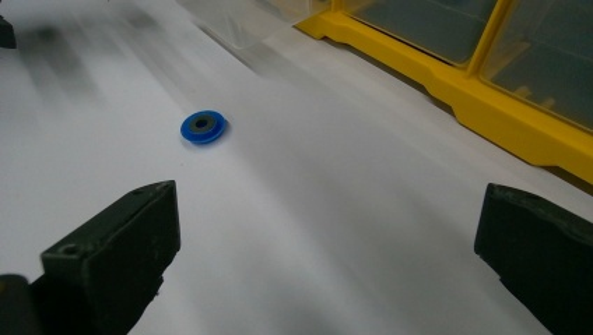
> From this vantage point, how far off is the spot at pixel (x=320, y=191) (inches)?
about 6.7 in
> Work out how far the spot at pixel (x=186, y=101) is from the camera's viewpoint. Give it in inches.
about 9.0 in
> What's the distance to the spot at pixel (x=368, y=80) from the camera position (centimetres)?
about 22.9 cm
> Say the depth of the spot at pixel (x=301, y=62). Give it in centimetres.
about 24.9 cm
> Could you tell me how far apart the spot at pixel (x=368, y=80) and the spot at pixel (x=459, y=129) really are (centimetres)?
about 7.4 cm
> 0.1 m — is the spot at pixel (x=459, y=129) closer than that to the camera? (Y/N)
N
